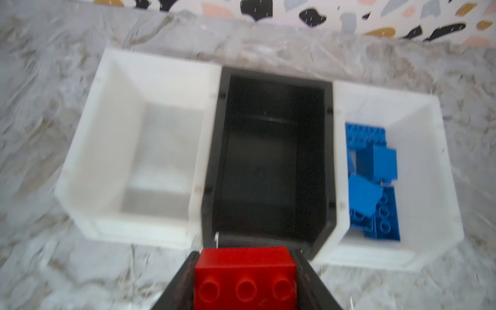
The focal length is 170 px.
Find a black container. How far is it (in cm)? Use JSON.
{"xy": [269, 202], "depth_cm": 22.9}
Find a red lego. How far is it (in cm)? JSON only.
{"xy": [247, 278], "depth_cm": 7.2}
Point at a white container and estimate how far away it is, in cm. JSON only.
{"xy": [130, 188], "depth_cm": 22.2}
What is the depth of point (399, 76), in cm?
29.4
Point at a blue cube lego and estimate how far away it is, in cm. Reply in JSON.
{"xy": [364, 192], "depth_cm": 18.4}
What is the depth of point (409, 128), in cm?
21.2
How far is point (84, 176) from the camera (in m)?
0.16
